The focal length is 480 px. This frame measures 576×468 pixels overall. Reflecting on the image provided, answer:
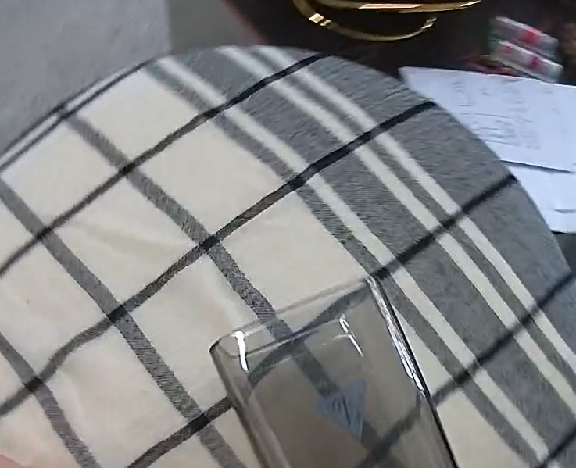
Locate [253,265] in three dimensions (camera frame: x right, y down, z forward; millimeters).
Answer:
(-16, 14, 219)

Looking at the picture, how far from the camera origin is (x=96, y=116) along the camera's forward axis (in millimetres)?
251

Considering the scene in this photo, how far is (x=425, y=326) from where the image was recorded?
213 millimetres

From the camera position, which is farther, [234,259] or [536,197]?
[536,197]

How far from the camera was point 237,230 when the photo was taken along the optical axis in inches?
8.90

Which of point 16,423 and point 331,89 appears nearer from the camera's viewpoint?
point 16,423

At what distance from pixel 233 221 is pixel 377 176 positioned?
0.076 m

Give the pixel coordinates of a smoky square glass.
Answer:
(338, 433)

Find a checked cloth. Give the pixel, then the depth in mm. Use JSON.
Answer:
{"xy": [149, 237], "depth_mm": 222}

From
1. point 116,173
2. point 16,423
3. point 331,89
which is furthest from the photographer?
point 331,89

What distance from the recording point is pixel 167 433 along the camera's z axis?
0.614 ft

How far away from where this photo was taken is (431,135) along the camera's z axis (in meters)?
0.258

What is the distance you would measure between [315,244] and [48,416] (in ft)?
0.478

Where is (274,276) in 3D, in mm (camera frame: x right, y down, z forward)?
(-6, 19, 218)

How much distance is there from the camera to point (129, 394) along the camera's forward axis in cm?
19.2

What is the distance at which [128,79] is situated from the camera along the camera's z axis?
0.863 ft

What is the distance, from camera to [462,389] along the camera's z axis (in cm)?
20.1

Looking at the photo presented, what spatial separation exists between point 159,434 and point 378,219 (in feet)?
0.464

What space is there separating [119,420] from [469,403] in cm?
15.8
